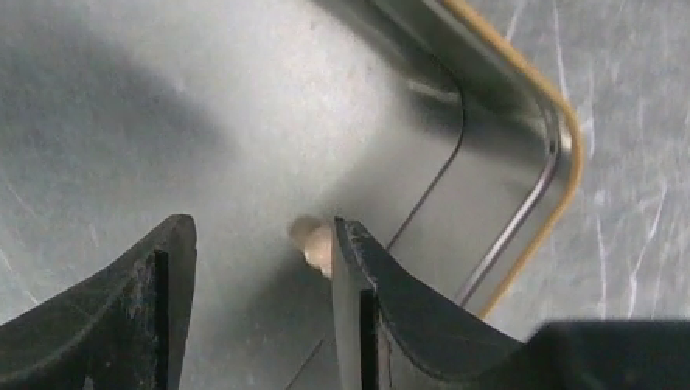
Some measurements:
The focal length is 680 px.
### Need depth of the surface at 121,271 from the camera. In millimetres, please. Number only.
108

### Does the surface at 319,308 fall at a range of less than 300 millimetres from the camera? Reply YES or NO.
YES

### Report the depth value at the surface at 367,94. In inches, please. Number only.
8.0

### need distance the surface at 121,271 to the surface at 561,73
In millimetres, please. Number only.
176

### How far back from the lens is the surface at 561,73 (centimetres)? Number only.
23.5

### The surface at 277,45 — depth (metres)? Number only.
0.187

